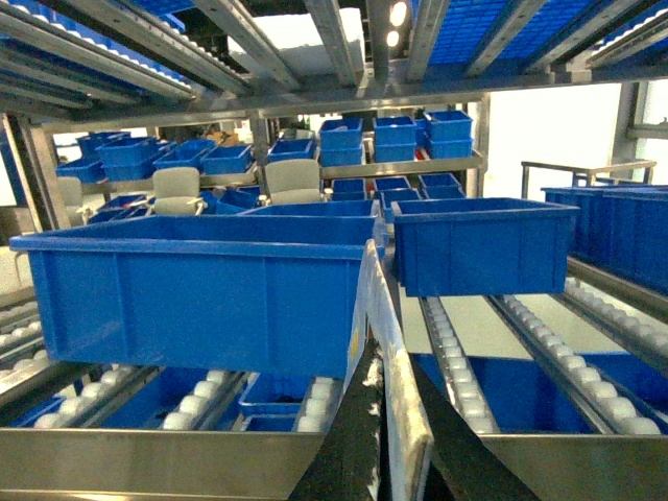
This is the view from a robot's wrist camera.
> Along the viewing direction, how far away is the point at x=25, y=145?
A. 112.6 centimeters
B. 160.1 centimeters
A
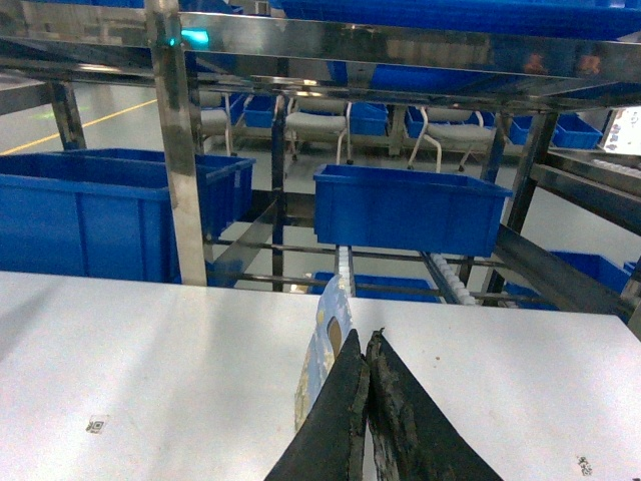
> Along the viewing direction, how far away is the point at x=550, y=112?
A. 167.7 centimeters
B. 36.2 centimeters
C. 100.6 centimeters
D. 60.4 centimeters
C
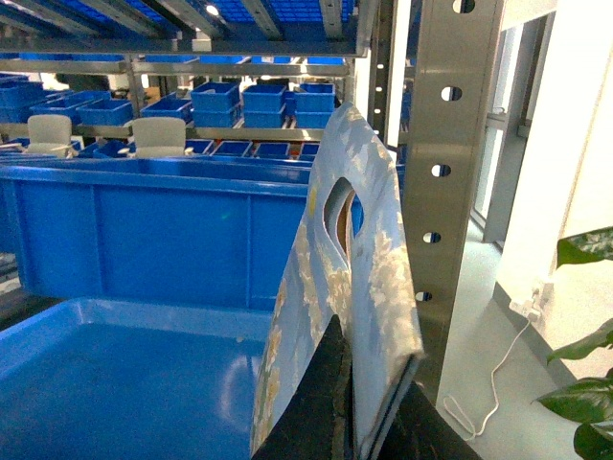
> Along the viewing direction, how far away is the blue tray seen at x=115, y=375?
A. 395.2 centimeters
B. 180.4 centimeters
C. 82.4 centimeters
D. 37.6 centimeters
D
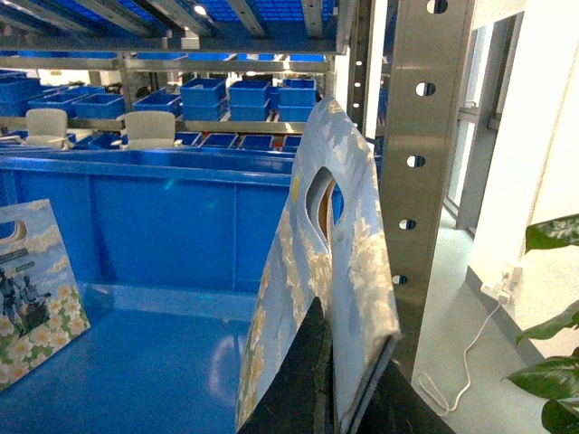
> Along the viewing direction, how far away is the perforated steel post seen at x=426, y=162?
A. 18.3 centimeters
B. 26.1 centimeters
B
